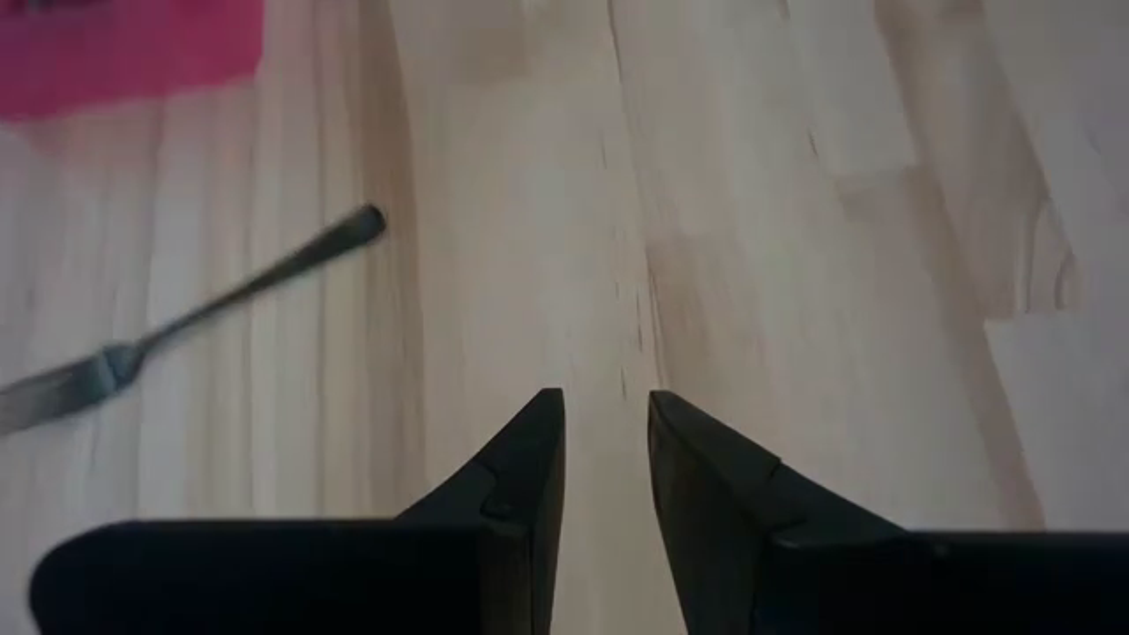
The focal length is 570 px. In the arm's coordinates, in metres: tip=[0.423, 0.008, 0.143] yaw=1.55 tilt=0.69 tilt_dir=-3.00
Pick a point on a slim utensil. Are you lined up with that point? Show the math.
Slim utensil: at (57, 394)
Spot straight below the gripper: (637, 475)
Gap right in the picture ≈ -0.285 m
Gap up in the picture ≈ 0.041 m
Picture right, in the arm's axes = (cos(yaw), sin(yaw)) = (cos(1.55), sin(1.55)) = (0.021, 1.000)
Picture up, in the arm's axes = (-sin(yaw), cos(yaw)) = (-1.000, 0.021)
Move = gap right × picture right + gap up × picture up = -0.285 × (0.021, 1.000) + 0.041 × (-1.000, 0.021) = (-0.047, -0.284) m
Goal = tip + move = (0.423, 0.008) + (-0.047, -0.284) = (0.376, -0.276) m
Length of the move = √((-0.047)² + (-0.284)²) = 0.288 m
Lined up (within 0.02 m)? 0.288 ≥ 0.02, so no
